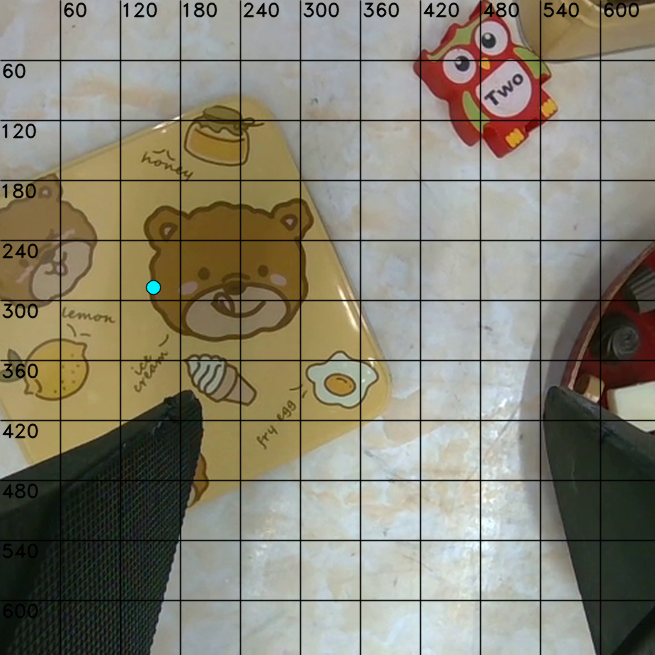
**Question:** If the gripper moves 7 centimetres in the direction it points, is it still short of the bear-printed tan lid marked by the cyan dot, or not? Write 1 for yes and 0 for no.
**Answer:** 1

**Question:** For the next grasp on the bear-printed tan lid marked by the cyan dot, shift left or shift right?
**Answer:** Left for the bear-printed tan lid marked by the cyan dot.

